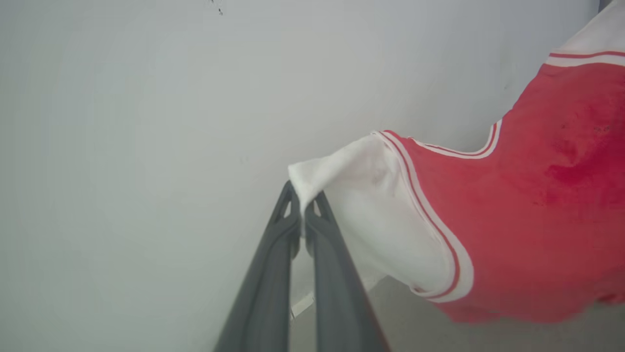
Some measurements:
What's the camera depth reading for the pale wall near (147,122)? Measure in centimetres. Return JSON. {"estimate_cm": 31.0}
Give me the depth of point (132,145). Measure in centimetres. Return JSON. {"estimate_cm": 31.2}
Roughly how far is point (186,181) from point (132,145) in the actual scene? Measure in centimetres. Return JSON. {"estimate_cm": 8.4}
